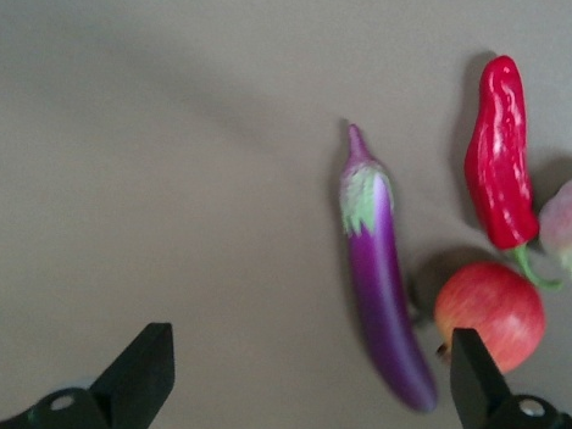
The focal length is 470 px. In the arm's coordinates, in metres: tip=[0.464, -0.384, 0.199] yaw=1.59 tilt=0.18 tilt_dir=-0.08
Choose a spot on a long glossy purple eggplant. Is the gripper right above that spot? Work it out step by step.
Long glossy purple eggplant: at (365, 194)
Going straight down, the gripper lands at: (333, 185)
Error right in the picture ≈ 0.023 m
Error up in the picture ≈ 0.004 m
Picture right, in the arm's axes = (cos(yaw), sin(yaw)) = (cos(1.59), sin(1.59)) = (-0.019, 1.000)
Picture up, in the arm's axes = (-sin(yaw), cos(yaw)) = (-1.000, -0.019)
Move = error right × picture right + error up × picture up = 0.023 × (-0.019, 1.000) + 0.004 × (-1.000, -0.019) = (-0.004, 0.023) m
New position = tip + move = (0.464, -0.384) + (-0.004, 0.023) = (0.460, -0.361) m
Distance to move = √((-0.004)² + 0.023²) = 0.023 m
Lined up (within 0.02 m)? 0.023 ≥ 0.02, so no
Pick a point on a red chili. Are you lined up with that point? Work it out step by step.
Red chili: at (494, 163)
Going straight down, the gripper lands at: (333, 185)
Error right in the picture ≈ 0.111 m
Error up in the picture ≈ 0.024 m
Picture right, in the arm's axes = (cos(yaw), sin(yaw)) = (cos(1.59), sin(1.59)) = (-0.019, 1.000)
Picture up, in the arm's axes = (-sin(yaw), cos(yaw)) = (-1.000, -0.019)
Move = error right × picture right + error up × picture up = 0.111 × (-0.019, 1.000) + 0.024 × (-1.000, -0.019) = (-0.026, 0.111) m
New position = tip + move = (0.464, -0.384) + (-0.026, 0.111) = (0.438, -0.273) m
Distance to move = √((-0.026)² + 0.111²) = 0.114 m
Lined up (within 0.02 m)? 0.114 ≥ 0.02, so no
